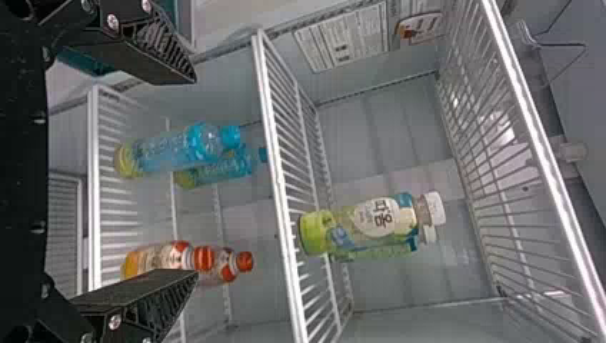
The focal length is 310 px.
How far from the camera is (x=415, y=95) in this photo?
2.284 feet

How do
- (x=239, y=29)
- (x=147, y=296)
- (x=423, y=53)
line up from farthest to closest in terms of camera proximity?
(x=423, y=53), (x=239, y=29), (x=147, y=296)

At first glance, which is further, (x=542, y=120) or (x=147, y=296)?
(x=542, y=120)

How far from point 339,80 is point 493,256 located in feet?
1.473

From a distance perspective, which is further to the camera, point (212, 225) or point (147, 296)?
point (212, 225)

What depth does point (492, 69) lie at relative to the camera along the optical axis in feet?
1.273

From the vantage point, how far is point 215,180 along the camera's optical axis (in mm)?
616

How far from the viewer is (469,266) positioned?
0.602 metres

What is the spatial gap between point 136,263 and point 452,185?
1.918 ft

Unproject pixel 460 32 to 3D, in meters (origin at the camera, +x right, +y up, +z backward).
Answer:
(0.229, 0.207, -0.461)

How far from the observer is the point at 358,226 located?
375 millimetres

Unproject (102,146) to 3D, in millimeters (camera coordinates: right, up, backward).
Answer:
(-323, 37, -484)

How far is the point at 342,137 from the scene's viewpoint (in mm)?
723

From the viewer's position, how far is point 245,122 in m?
0.737

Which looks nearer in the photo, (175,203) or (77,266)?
(175,203)

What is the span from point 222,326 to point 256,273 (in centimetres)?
13.5

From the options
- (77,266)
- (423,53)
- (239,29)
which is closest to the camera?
(239,29)

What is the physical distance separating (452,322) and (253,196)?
1.577 feet

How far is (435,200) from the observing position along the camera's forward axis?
36.9 centimetres

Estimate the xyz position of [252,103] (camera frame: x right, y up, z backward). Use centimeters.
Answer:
(-11.8, 14.1, -65.8)

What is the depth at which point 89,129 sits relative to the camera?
1.537 ft

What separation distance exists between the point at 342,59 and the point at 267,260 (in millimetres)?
465

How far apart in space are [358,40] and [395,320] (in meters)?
0.498
